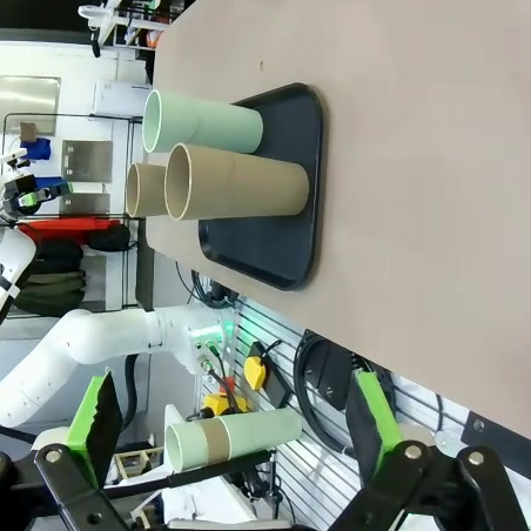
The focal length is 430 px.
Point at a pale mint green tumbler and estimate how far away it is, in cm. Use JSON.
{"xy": [176, 118], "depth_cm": 52.0}
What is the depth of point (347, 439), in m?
0.65
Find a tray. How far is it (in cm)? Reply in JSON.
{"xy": [270, 248], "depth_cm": 58.6}
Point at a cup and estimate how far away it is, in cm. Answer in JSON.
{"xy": [210, 182], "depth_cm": 43.5}
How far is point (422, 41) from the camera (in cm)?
33.0
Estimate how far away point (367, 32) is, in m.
0.39
